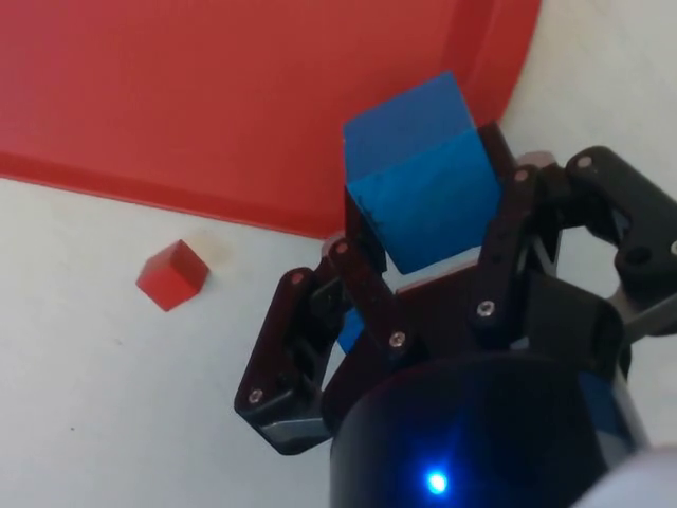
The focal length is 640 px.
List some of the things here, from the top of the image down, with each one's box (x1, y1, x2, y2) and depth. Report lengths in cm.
- red tray: [0, 0, 541, 236]; 36.3 cm
- red cube: [136, 240, 209, 311]; 40.1 cm

